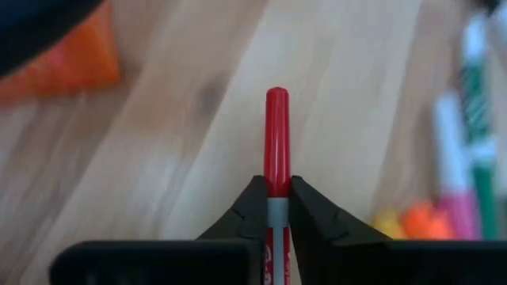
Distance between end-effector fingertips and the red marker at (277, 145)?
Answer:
0.022 m
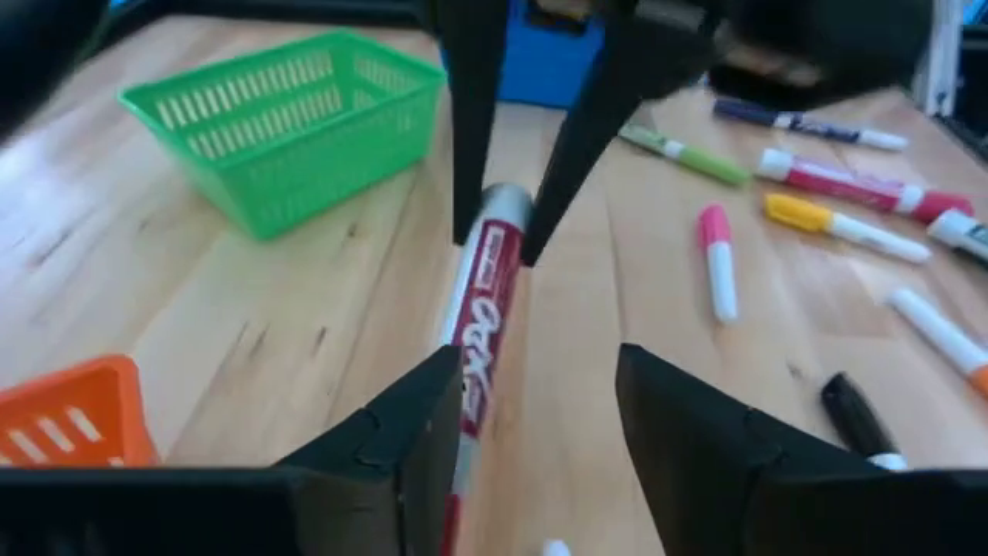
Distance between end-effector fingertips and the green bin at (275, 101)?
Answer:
0.306 m
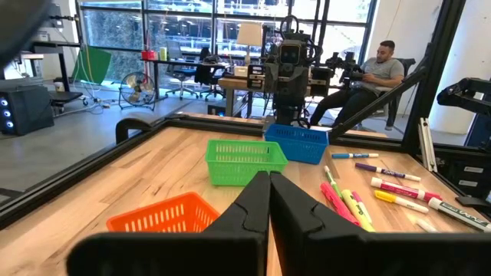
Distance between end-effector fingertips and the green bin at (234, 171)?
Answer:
0.350 m
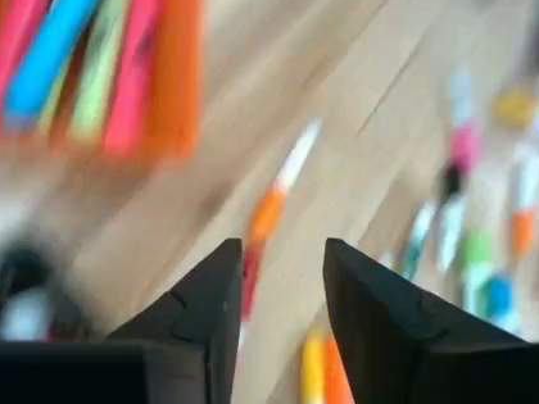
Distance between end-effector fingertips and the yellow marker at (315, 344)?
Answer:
0.156 m
